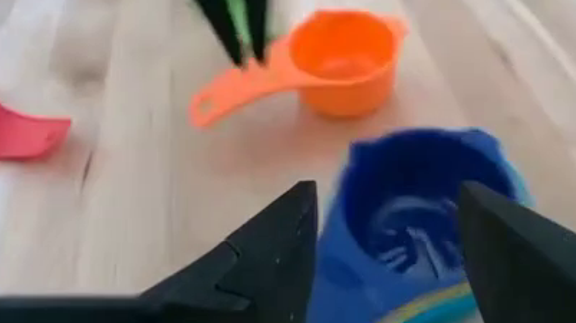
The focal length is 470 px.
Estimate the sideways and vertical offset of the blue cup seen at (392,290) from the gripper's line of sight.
right 0.7 centimetres, down 6.2 centimetres
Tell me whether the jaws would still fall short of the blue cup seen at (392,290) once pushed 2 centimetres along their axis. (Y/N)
Y
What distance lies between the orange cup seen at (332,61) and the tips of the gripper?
roughly 22.5 centimetres
